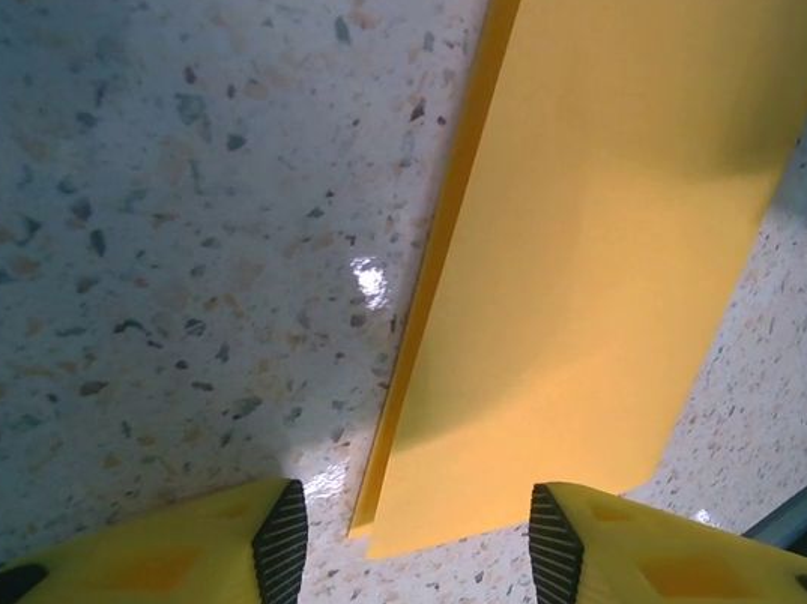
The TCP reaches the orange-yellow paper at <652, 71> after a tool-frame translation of 4.1 cm to the right, 6.1 cm up and 4.4 cm forward.
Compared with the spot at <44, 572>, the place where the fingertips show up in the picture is higher.
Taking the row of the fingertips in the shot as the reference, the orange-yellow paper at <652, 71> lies above it.
